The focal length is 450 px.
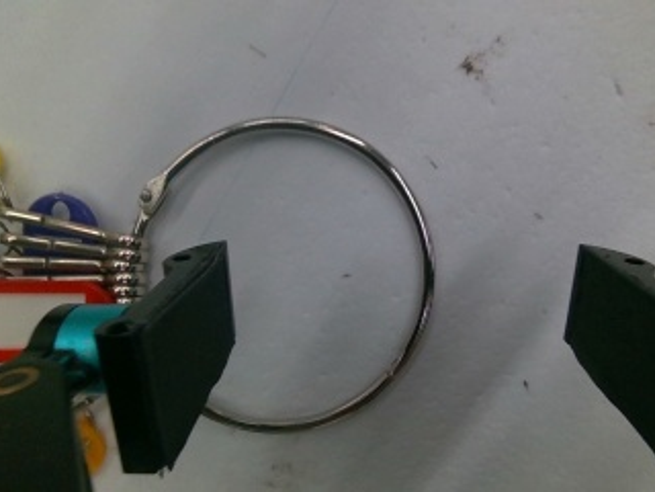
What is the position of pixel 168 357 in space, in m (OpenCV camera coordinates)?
(-0.024, 0.017, 0.068)

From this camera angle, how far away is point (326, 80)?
0.119 meters

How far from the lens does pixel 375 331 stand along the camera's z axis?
0.124 m

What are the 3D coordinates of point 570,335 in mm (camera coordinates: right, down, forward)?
(52, 19, 91)

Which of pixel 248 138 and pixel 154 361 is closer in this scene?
pixel 154 361

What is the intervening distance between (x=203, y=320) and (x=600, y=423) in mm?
112

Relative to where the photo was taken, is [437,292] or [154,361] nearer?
[154,361]

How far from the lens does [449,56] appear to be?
0.375 ft

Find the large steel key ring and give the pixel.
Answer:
[306,271]

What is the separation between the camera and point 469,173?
0.383 feet

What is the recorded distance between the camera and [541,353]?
0.391ft

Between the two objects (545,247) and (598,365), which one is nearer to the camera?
(598,365)

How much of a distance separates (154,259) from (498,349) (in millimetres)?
100

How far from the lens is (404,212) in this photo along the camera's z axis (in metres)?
0.120

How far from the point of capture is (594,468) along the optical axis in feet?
0.395

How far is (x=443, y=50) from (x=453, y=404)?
97 millimetres

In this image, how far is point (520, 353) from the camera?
12.0 cm
